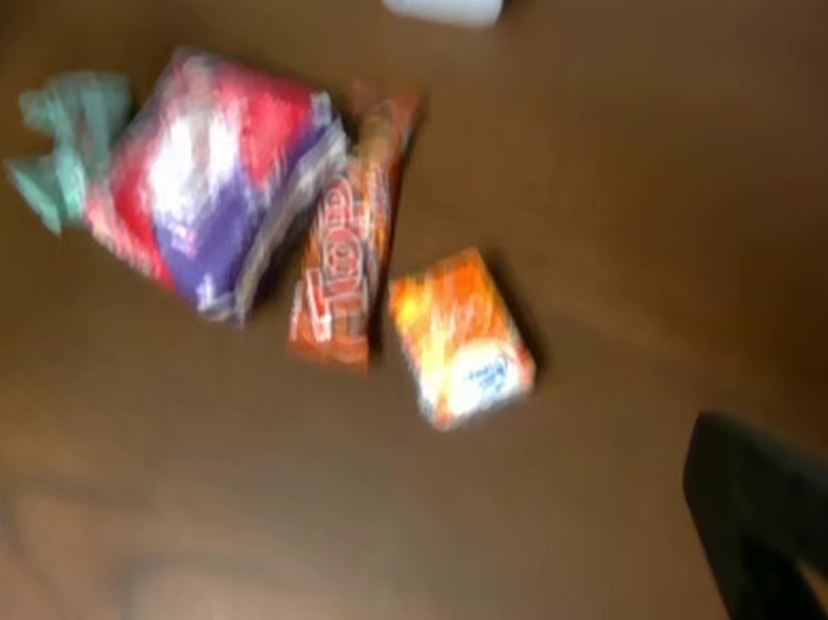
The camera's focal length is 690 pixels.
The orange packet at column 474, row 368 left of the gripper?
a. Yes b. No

b

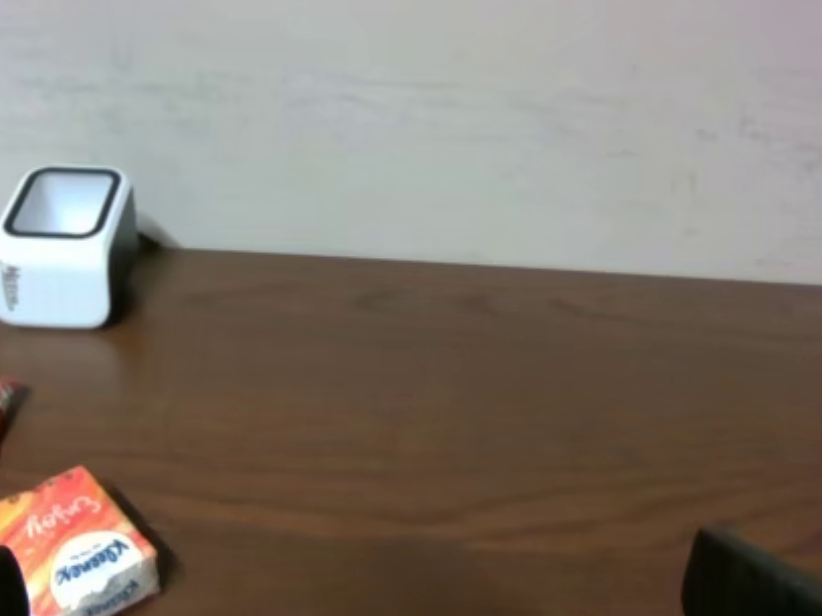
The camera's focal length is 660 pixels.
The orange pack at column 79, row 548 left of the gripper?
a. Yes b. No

a

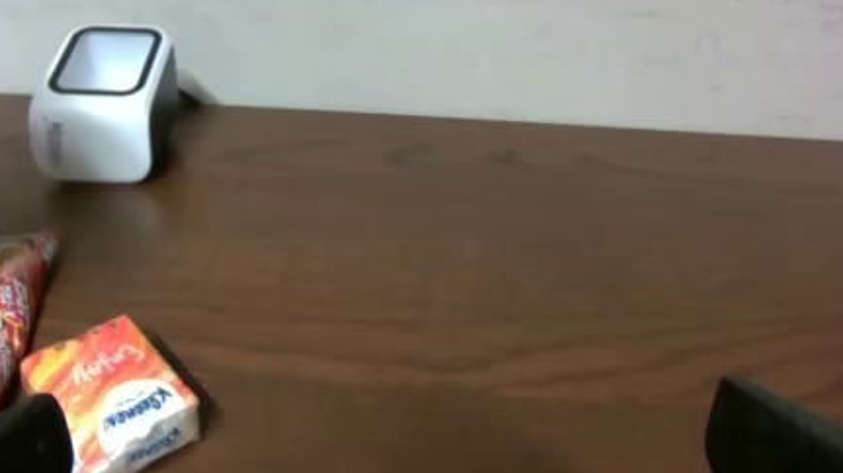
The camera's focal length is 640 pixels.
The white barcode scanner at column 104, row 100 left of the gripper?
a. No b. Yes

b

